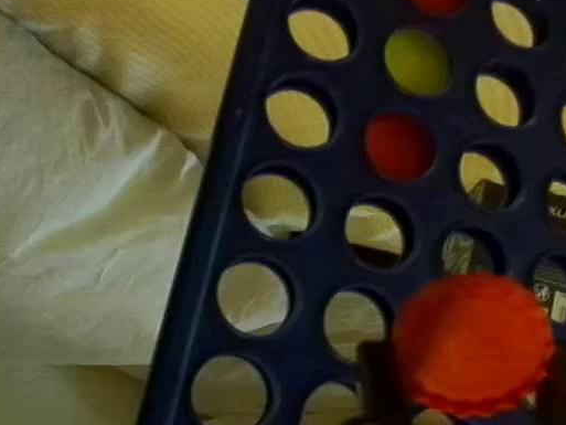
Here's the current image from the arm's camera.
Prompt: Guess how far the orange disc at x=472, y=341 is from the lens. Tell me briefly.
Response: The depth of the orange disc at x=472, y=341 is 156 mm.

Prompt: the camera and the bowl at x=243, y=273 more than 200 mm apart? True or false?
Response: I'd need a view that shows the bowl, and this one doesn't.

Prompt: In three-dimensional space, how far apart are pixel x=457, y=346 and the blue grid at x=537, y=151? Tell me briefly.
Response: Straight-line distance, pixel x=457, y=346 to the blue grid at x=537, y=151: 128 mm.

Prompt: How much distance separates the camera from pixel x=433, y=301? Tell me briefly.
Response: Pixel x=433, y=301 is at a depth of 162 mm.

